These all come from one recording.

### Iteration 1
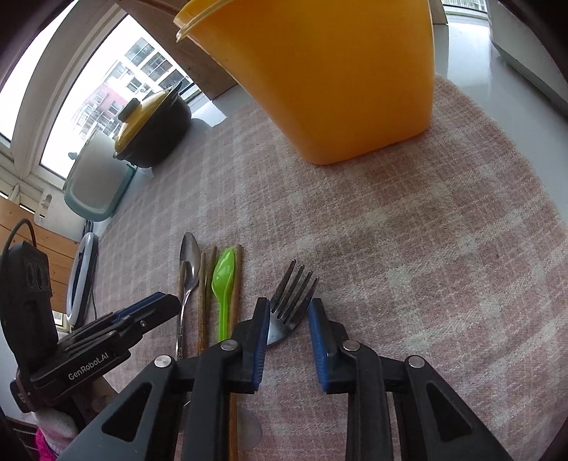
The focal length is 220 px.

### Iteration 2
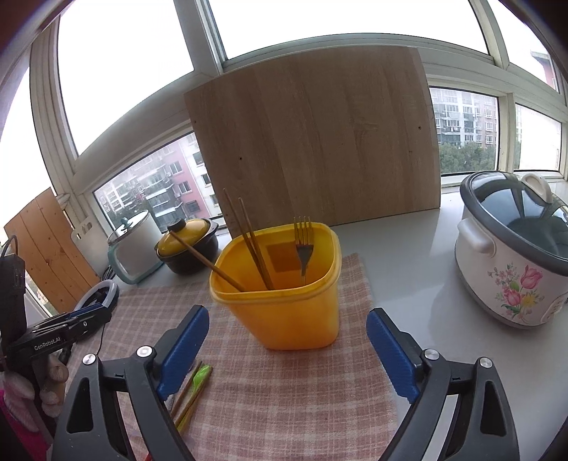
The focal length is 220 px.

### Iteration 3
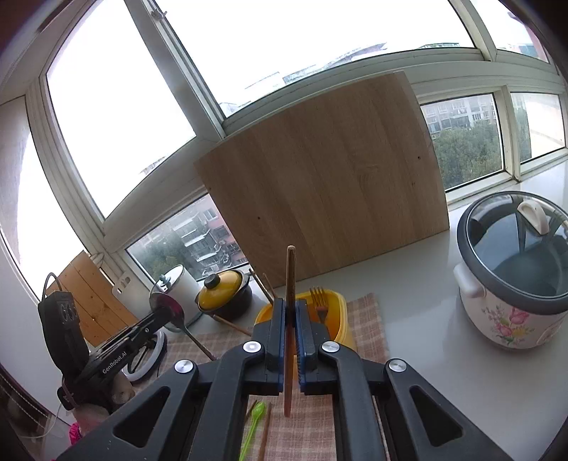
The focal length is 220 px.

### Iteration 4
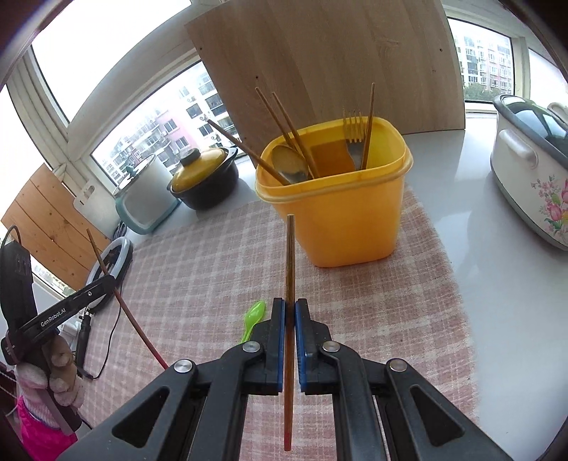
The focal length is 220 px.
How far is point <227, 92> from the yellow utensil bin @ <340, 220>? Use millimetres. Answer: 388
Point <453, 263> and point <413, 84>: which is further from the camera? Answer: point <413, 84>
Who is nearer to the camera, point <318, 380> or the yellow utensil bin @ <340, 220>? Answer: point <318, 380>
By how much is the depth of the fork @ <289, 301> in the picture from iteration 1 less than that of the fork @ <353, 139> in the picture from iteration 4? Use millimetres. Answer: 87
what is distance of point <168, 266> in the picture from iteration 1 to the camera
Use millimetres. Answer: 206
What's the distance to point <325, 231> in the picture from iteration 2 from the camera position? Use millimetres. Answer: 259
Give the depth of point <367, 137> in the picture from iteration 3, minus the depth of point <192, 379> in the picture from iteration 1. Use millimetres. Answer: 346
